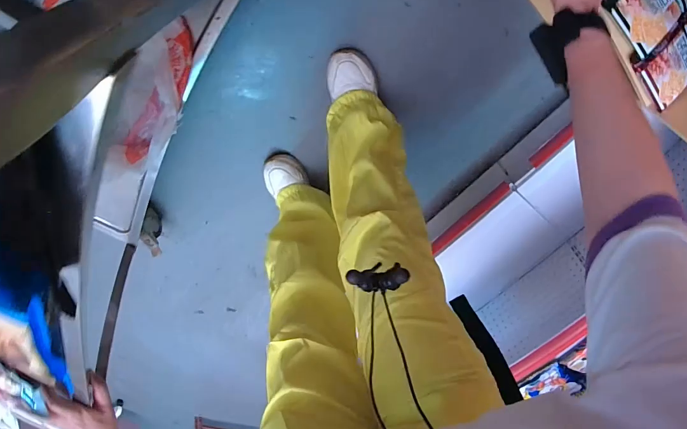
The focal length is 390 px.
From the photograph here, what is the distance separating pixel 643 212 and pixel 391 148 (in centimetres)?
56.0

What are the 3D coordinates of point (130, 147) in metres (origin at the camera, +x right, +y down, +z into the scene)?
(-0.440, -0.117, 0.700)

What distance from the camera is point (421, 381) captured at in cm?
45.2

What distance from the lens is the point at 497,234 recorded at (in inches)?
39.82

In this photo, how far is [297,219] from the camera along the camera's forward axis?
928mm

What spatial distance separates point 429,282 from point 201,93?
2.285ft

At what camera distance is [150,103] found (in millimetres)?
665

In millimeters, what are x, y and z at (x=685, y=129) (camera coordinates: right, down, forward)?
(599, -142, 483)

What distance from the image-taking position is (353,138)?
0.777 meters

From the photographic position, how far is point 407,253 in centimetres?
52.8

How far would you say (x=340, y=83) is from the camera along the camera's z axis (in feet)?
2.642

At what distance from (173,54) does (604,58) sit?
63.2 centimetres

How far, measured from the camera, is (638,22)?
41.0 centimetres

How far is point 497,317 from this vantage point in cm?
119.4

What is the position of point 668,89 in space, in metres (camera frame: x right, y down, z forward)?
(0.575, -0.220, 0.495)
